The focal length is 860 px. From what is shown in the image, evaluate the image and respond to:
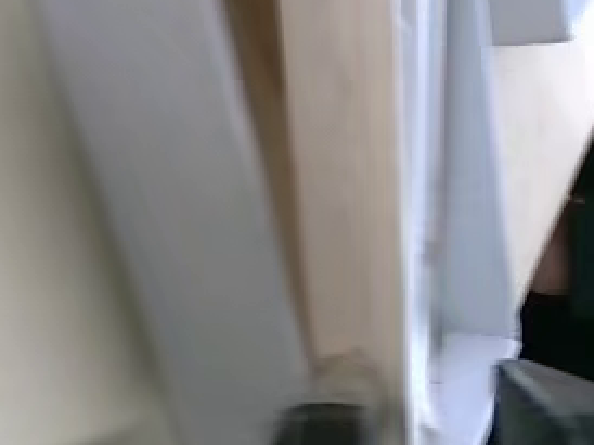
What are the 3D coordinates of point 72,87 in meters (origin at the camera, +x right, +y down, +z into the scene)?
(-0.024, -0.014, 0.097)

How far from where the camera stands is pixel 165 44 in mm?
89

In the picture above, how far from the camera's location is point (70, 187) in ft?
0.330

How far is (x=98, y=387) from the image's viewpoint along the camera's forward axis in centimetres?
10.4

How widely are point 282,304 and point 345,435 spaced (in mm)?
24

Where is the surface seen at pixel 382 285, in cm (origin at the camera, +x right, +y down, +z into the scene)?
(0.9, 0.7, 9.2)

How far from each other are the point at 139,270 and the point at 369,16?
42 mm

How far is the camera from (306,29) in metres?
0.087

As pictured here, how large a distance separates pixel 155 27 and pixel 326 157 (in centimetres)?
2.1

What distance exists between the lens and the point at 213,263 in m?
0.099

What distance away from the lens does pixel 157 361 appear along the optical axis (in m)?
0.112

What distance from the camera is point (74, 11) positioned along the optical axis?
3.64 inches

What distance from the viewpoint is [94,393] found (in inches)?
4.07

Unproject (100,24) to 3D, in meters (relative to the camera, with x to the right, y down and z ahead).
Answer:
(-0.020, -0.020, 0.092)

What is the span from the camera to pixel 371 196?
8.8 cm
